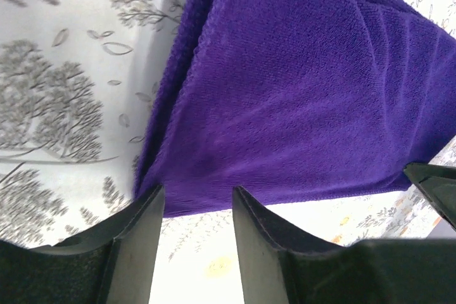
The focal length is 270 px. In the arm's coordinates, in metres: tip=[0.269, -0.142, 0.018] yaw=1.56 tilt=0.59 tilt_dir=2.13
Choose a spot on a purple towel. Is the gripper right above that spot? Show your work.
Purple towel: pixel (313, 94)
Spot straight below the gripper: (185, 176)
Offset right in the image ≈ 0.090 m
Offset up in the image ≈ 0.036 m
Image right, in the arm's axes = (cos(yaw), sin(yaw)) = (cos(1.56), sin(1.56)) = (0.011, 1.000)
Image up, in the arm's axes = (-sin(yaw), cos(yaw)) = (-1.000, 0.011)
Move = offset right × image right + offset up × image up = 0.090 × (0.011, 1.000) + 0.036 × (-1.000, 0.011) = (-0.035, 0.090) m
New position = tip + move = (0.269, -0.142) + (-0.035, 0.090) = (0.234, -0.052) m
Distance to move = √((-0.035)² + 0.090²) = 0.097 m
Lined up (within 0.02 m)? 0.097 ≥ 0.02, so no
